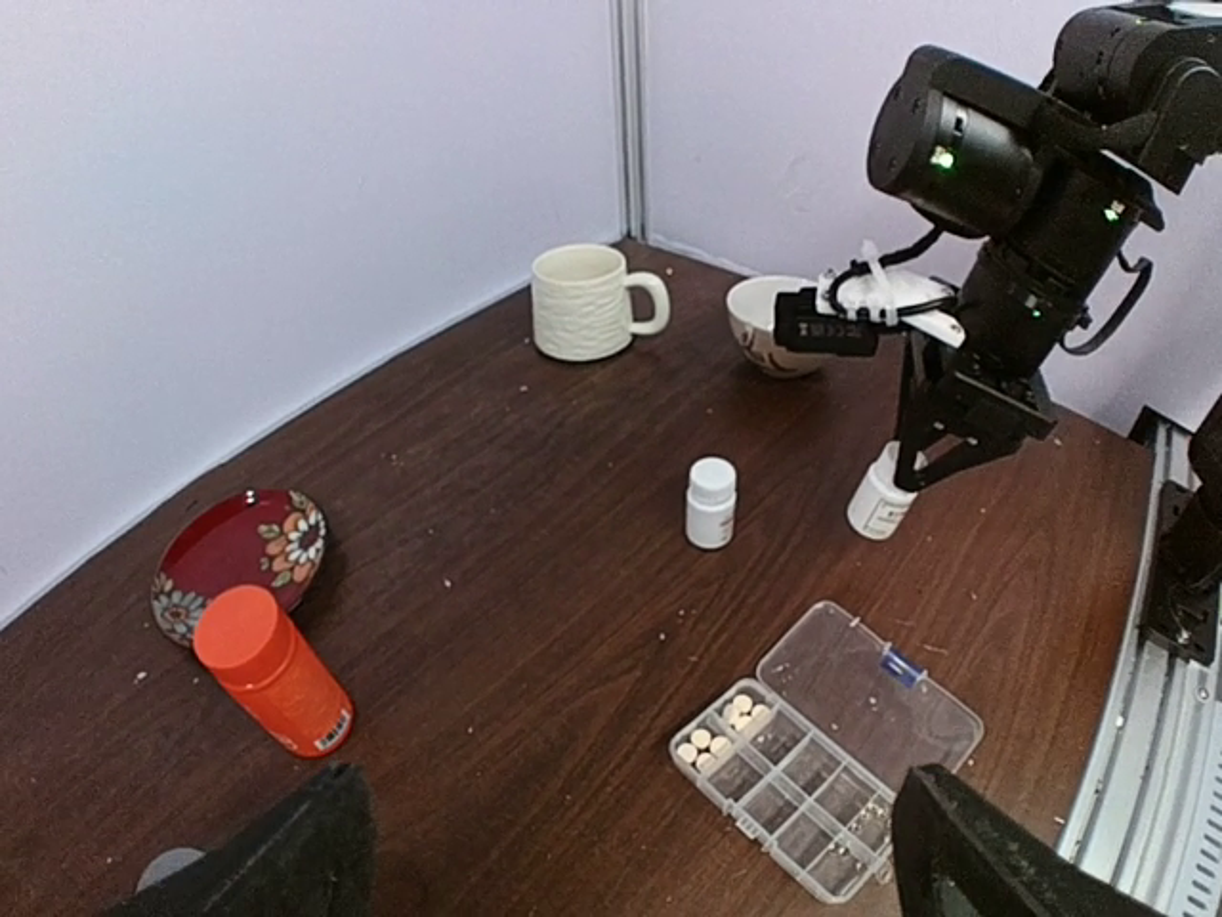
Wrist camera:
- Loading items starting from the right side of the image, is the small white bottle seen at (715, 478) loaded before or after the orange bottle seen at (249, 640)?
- before
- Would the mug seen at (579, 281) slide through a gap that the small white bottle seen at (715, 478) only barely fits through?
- no
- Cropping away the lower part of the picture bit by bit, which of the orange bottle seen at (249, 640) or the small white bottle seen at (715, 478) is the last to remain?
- the small white bottle
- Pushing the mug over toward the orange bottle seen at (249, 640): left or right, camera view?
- left
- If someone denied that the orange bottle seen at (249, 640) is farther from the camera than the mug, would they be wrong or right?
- right
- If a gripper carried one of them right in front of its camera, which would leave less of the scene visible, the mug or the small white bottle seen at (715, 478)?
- the mug
